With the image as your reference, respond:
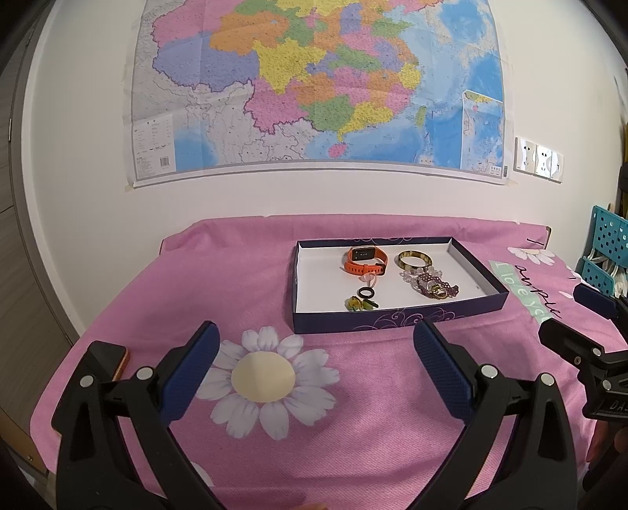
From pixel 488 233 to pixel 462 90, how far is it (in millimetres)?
346

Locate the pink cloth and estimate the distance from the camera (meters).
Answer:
(365,432), 0.155 meters

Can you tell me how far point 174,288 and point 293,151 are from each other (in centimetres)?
33.6

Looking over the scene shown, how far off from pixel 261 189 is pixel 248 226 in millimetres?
83

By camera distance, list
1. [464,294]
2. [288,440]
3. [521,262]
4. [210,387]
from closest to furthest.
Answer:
[288,440] < [210,387] < [464,294] < [521,262]

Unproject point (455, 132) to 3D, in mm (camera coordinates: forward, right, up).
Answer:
(412, 301, 261)

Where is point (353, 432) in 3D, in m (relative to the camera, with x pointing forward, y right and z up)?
(0.156, 0.031, -0.146)

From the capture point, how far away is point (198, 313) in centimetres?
28.9

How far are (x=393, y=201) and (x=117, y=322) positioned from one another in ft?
1.818

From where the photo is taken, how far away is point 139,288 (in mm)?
331

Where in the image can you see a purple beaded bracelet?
(436, 285)

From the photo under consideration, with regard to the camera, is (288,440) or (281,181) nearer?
(288,440)

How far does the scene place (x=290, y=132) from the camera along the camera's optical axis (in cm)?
43.1

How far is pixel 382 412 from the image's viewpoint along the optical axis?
6.72 inches

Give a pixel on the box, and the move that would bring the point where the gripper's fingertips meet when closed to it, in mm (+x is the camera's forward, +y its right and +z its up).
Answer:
(393, 320), offset (129, 88, -42)

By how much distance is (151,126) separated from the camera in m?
0.410

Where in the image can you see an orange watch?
[365,259]

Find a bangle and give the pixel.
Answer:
(414, 259)

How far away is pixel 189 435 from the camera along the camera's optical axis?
0.141 m

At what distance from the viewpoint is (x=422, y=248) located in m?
0.423

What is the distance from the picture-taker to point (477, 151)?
0.425m

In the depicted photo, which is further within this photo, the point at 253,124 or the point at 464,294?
the point at 253,124

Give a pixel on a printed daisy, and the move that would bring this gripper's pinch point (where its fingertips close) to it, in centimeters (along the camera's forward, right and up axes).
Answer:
[263, 379], offset (7.6, -5.0, -8.7)
